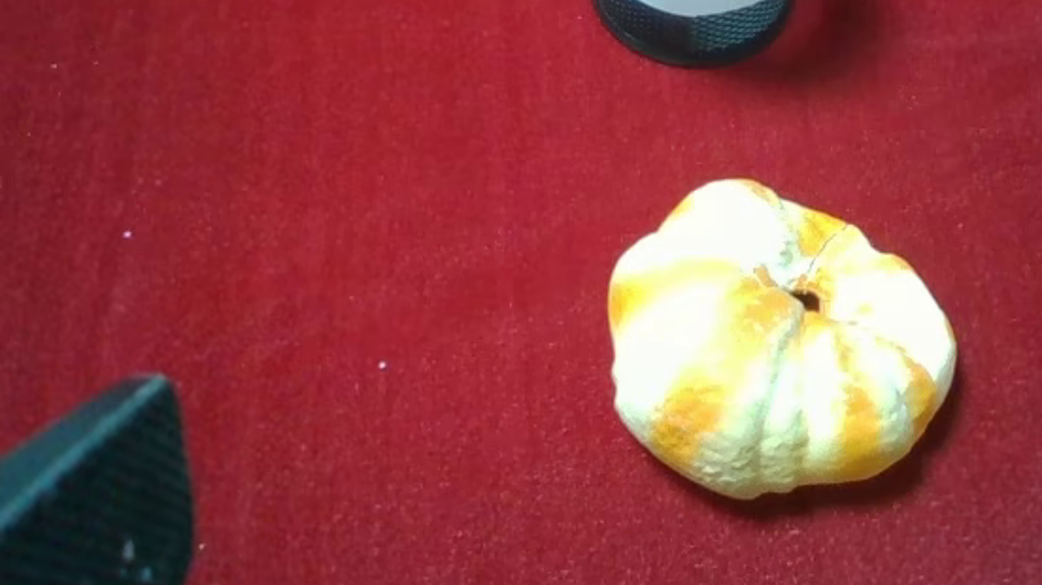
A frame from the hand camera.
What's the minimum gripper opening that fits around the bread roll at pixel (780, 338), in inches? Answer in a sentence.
The span of the bread roll at pixel (780, 338) from edge to edge is 4.2in.
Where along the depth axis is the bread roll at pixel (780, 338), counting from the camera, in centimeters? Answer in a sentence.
The camera sees the bread roll at pixel (780, 338) at a depth of 34.0cm.
